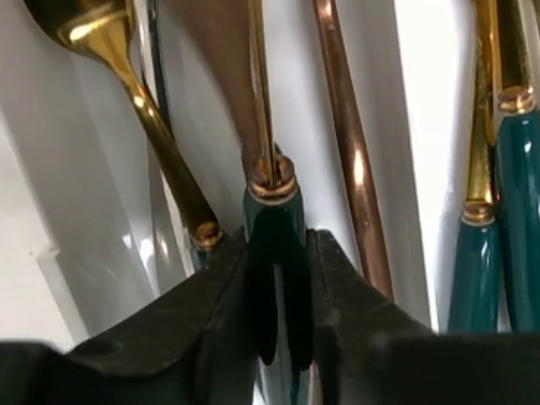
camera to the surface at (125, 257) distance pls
0.161 metres.
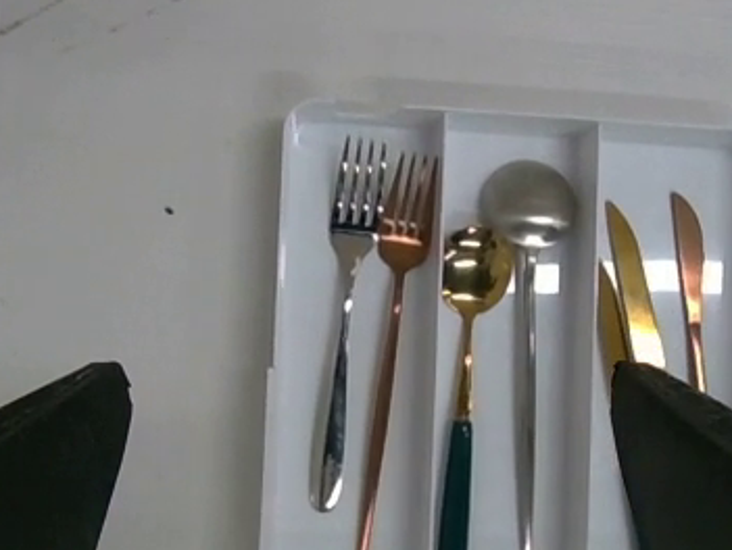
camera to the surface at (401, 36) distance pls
0.444 metres.
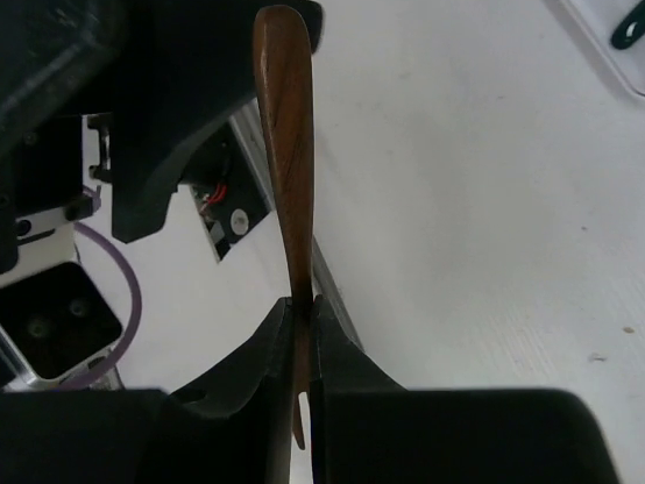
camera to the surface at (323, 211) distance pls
0.453 metres.
